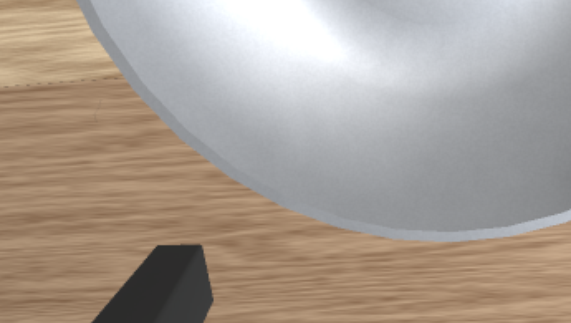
Point (315, 121) further away than point (124, 275)? (yes/no)
=> no
Point (340, 317) further away than point (500, 91)? (yes/no)
=> yes
What depth does the camera see point (12, 10) at? Roughly is fine.
=> 178 mm
How far would I have to move to get from point (124, 275) to point (315, 121) in a straight line? Roughly is fine.
=> 99 mm
